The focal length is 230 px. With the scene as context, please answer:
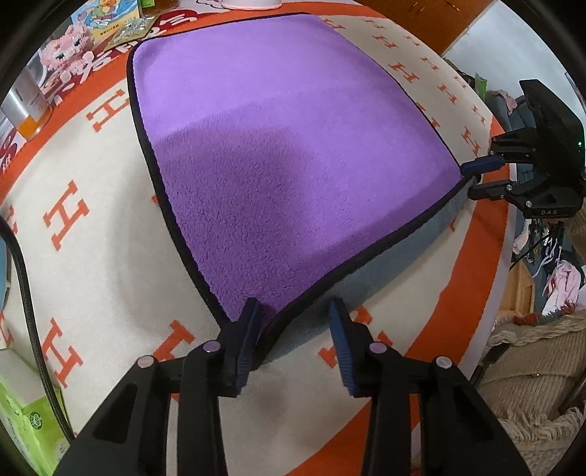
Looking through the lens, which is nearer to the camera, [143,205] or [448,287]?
[143,205]

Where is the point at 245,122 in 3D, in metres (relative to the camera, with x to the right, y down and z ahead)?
(-0.034, -0.093, 0.146)

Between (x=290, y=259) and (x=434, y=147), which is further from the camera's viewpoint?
(x=434, y=147)

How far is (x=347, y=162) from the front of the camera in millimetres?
160

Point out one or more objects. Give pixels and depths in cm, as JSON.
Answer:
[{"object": "fluffy purple black-edged towel", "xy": [293, 164], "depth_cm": 14.8}]

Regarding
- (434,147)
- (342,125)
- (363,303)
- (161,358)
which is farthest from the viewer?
(434,147)

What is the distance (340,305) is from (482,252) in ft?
0.70

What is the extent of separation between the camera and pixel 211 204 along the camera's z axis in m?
0.13

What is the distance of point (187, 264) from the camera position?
12.1 centimetres

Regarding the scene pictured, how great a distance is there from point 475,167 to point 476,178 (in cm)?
1.7

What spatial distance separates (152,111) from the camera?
0.13m

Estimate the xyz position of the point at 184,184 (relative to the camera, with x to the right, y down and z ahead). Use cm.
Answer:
(-6.8, -4.1, 12.9)

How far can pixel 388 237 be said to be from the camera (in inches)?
5.19

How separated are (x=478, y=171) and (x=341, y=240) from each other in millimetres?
184

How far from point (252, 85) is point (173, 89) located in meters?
0.07

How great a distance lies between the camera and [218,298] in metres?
0.12

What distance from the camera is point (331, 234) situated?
0.477 feet

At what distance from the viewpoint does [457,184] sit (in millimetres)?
157
